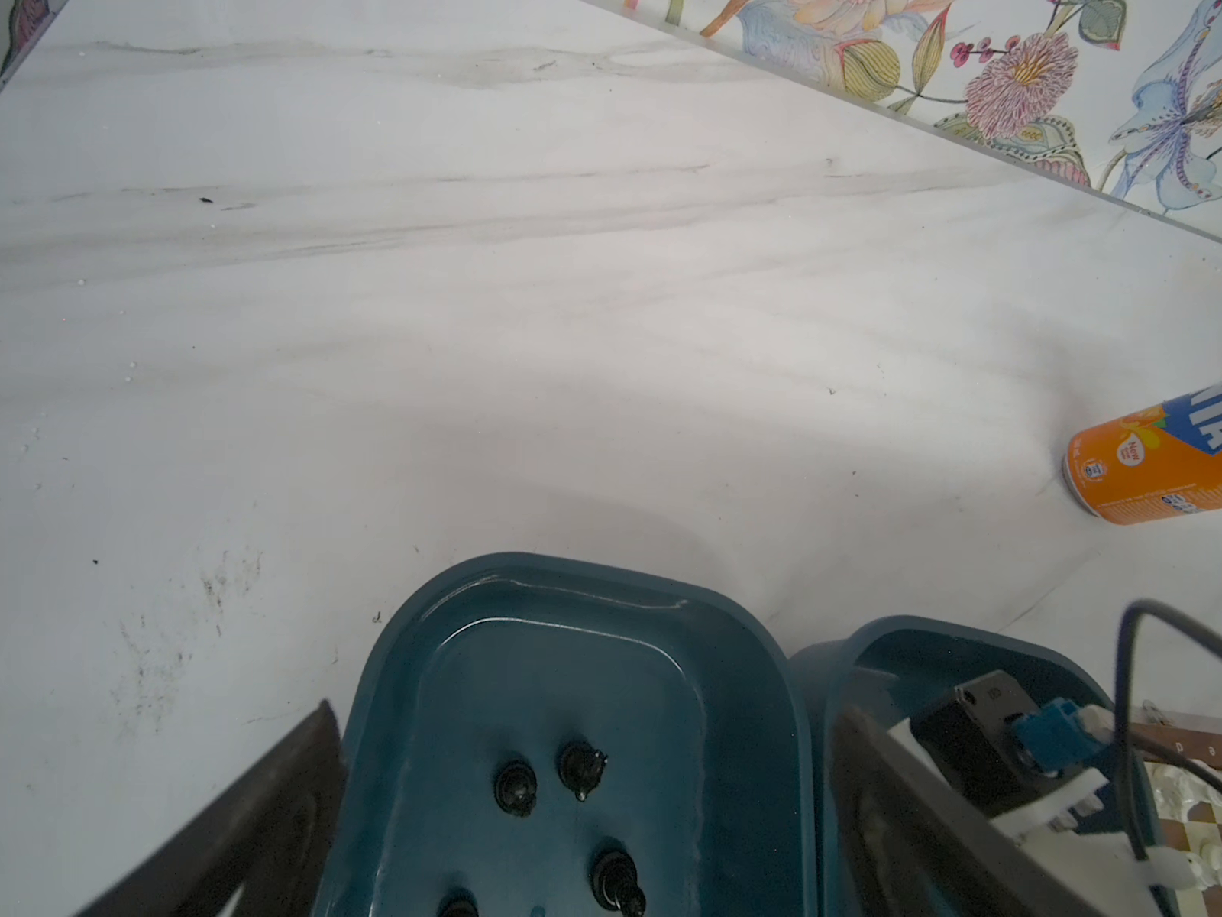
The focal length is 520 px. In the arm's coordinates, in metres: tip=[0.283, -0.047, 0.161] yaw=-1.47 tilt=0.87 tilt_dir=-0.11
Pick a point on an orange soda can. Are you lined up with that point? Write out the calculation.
Orange soda can: at (1198, 472)
Going straight down, the gripper lands at: (501, 697)
Error right in the image ≈ 0.391 m
Error up in the image ≈ 0.105 m
Image right, in the arm's axes = (cos(yaw), sin(yaw)) = (cos(-1.47), sin(-1.47)) = (0.101, -0.995)
Image up, in the arm's axes = (-sin(yaw), cos(yaw)) = (0.995, 0.101)
Move = error right · image right + error up · image up = 0.391 · (0.101, -0.995) + 0.105 · (0.995, 0.101) = (0.144, -0.378) m
Target = tip + move = (0.283, -0.047) + (0.144, -0.378) = (0.427, -0.425) m
Distance to move = √(0.144² + (-0.378)²) = 0.404 m
Lined up (within 0.02 m)? 0.404 ≥ 0.02, so no
